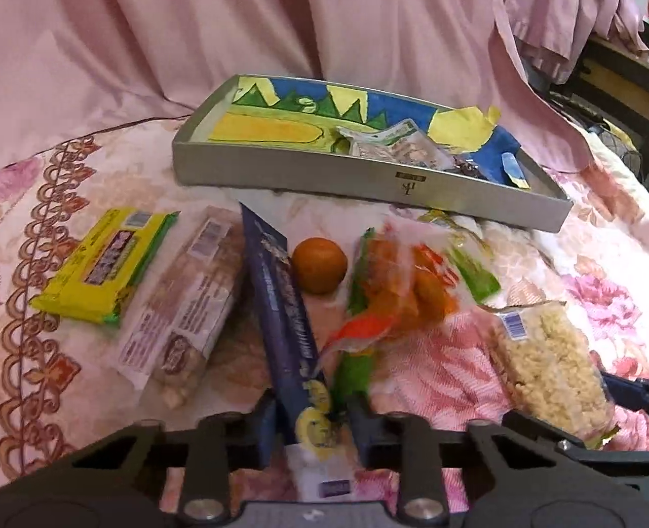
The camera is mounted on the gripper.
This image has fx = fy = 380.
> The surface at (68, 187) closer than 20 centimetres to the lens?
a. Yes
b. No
b. No
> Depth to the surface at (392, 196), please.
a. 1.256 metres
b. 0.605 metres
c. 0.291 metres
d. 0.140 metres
c. 0.291 metres
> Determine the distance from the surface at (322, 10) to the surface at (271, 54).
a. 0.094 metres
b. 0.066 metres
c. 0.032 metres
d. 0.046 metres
a. 0.094 metres
